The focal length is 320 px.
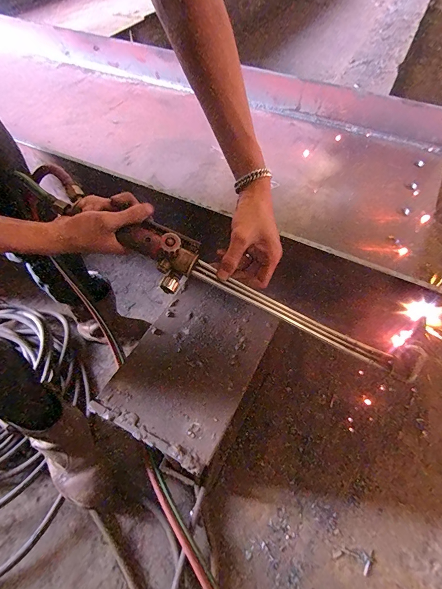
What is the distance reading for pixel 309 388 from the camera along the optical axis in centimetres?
90.1

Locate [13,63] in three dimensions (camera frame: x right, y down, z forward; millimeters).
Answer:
(-630, -702, 973)

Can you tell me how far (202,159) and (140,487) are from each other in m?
0.750

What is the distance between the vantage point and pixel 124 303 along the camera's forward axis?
105.8 cm

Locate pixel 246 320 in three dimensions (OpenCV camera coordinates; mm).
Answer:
(46, 47, 575)

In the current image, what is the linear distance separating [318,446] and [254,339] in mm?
451

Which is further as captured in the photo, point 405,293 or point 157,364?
point 157,364

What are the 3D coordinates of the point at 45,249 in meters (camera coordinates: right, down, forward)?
(-0.215, -0.055, 0.392)

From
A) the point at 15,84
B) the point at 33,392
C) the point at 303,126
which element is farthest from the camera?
the point at 15,84

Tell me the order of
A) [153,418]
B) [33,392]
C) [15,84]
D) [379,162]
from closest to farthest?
[153,418]
[33,392]
[379,162]
[15,84]

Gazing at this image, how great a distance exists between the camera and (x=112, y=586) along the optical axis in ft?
2.170

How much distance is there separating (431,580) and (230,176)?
3.059 ft

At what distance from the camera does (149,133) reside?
2.532 feet

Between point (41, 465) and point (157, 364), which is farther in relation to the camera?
point (41, 465)

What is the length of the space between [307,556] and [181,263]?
70.2cm

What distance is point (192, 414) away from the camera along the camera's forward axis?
1.587ft

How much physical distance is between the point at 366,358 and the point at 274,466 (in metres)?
0.534

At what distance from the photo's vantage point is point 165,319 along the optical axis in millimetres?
581

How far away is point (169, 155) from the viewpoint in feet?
2.352

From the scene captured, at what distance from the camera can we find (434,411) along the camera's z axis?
2.830 feet

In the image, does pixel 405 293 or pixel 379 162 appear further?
pixel 379 162

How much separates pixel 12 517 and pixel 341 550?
0.735 metres

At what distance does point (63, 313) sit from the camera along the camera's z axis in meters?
1.011
